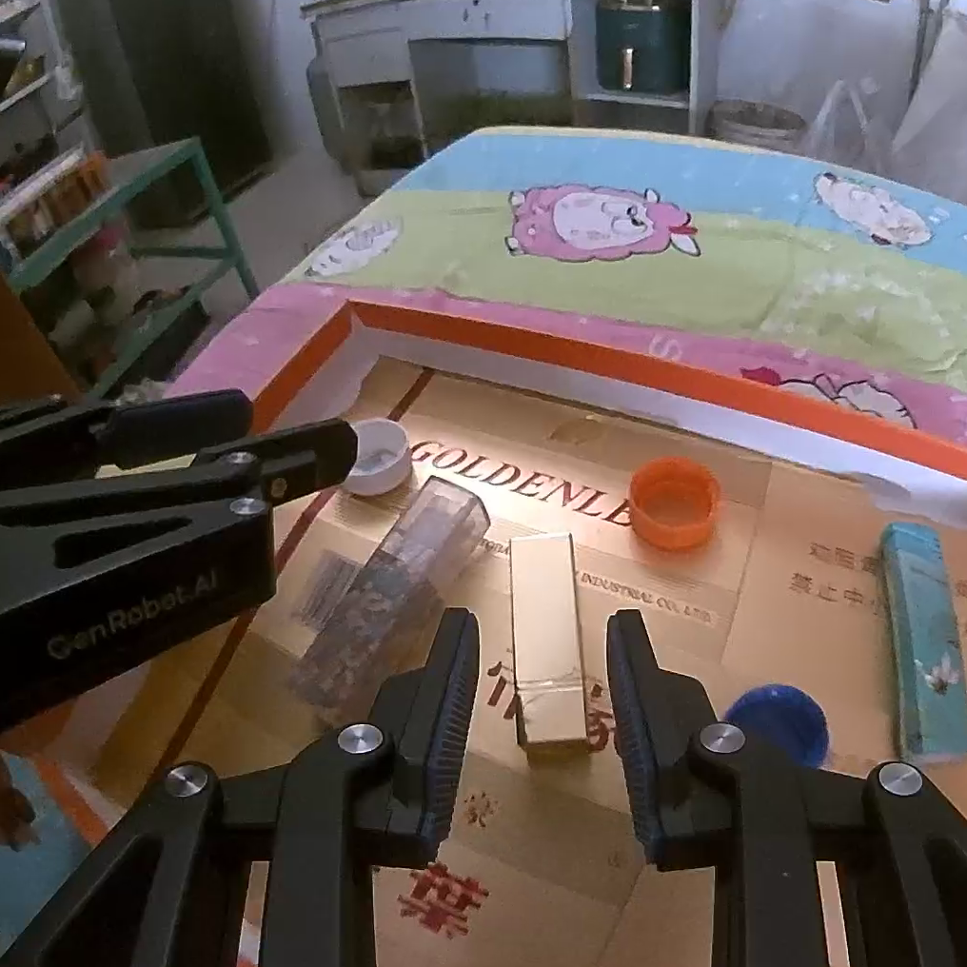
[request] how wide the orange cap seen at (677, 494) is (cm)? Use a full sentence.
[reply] The real-world width of the orange cap seen at (677, 494) is close to 2.9cm.
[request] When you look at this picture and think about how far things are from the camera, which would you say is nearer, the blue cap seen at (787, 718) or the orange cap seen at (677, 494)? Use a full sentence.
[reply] Checking the blue cap seen at (787, 718) against the orange cap seen at (677, 494), the one with less depth is the blue cap.
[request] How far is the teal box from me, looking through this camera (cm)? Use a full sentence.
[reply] Relative to the camera, the teal box sits at a depth of 14.5cm.
